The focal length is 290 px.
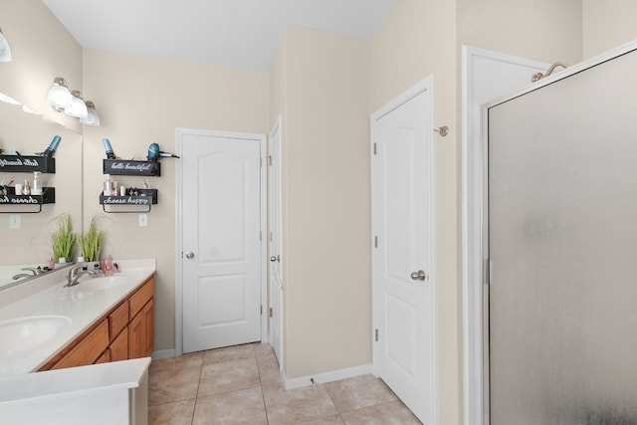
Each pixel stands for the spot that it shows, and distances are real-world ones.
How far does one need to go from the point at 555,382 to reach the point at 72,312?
7.40ft

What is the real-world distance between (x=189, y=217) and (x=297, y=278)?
1.26 m

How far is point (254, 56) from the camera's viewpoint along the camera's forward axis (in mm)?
2697

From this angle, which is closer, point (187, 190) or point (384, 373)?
point (384, 373)

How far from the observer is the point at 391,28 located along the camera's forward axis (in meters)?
2.09

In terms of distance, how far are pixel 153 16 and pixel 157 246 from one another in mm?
1844

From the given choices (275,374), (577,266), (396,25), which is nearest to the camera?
(577,266)

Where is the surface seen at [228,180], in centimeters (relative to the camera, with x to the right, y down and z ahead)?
(-88, -31, 289)

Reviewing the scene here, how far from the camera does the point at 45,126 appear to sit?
200cm

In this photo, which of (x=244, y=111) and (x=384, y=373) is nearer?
(x=384, y=373)

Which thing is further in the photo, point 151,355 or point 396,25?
point 151,355

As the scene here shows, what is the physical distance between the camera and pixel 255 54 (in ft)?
8.75

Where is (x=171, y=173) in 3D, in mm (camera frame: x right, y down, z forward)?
(-1358, -359, 2721)

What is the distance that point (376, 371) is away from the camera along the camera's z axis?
92.4 inches

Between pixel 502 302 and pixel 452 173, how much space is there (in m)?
0.66

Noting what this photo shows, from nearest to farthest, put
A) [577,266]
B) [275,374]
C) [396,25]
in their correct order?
1. [577,266]
2. [396,25]
3. [275,374]

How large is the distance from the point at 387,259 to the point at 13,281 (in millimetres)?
2292

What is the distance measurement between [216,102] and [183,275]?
1.69 meters

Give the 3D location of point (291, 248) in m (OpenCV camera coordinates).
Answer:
(-0.21, 0.27, 2.23)

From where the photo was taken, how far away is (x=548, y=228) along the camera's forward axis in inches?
45.5

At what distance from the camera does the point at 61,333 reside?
1.30 meters

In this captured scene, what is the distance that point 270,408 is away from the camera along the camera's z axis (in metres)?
2.00

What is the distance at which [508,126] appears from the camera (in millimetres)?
1335
